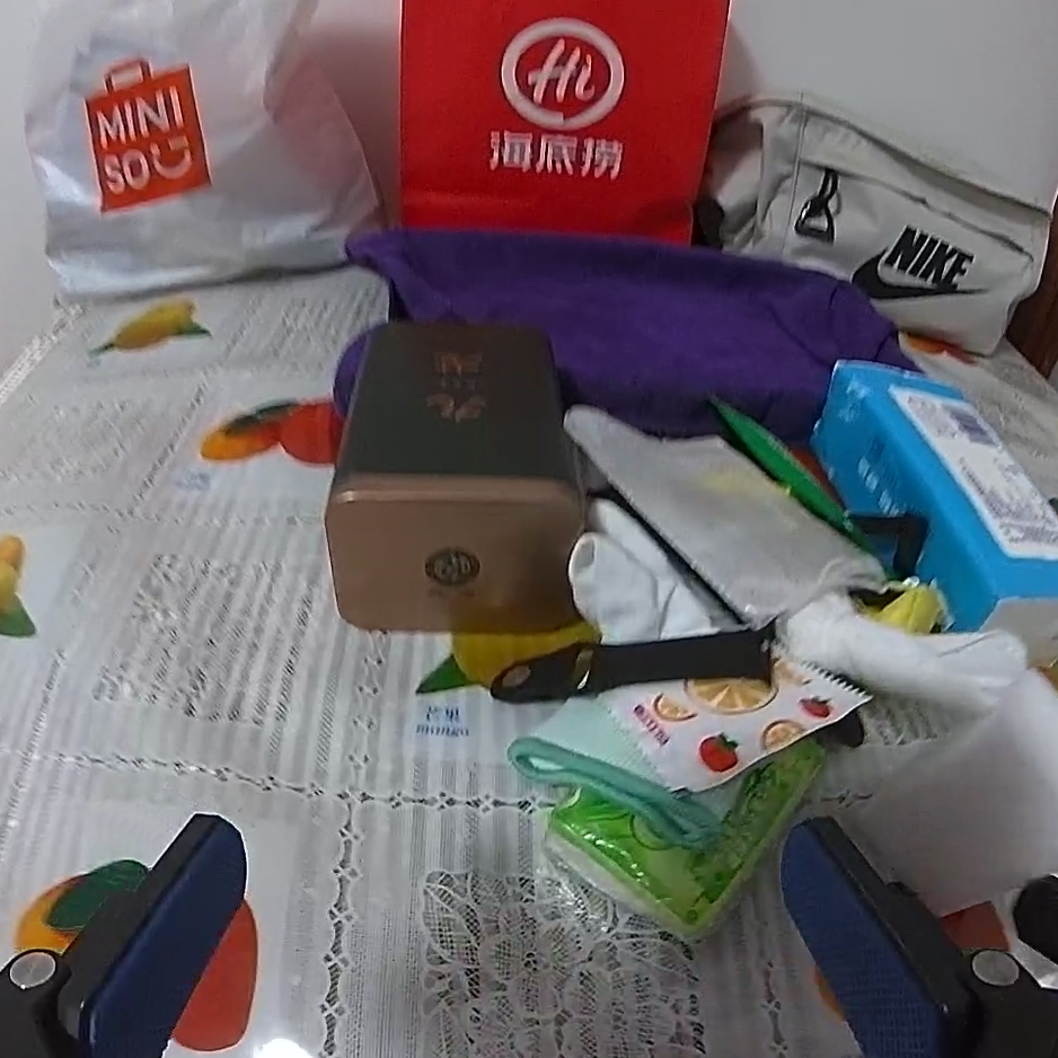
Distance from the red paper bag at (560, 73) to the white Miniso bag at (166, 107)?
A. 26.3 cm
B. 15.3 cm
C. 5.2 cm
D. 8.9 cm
A.

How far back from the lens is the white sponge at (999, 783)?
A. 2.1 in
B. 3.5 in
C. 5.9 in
C.

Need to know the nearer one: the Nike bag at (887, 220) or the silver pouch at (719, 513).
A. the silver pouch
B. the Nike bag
A.

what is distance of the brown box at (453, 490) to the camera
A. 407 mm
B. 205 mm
B.

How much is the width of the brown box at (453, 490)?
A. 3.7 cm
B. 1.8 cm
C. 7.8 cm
C.

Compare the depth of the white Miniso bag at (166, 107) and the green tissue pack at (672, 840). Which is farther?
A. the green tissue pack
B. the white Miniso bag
B.

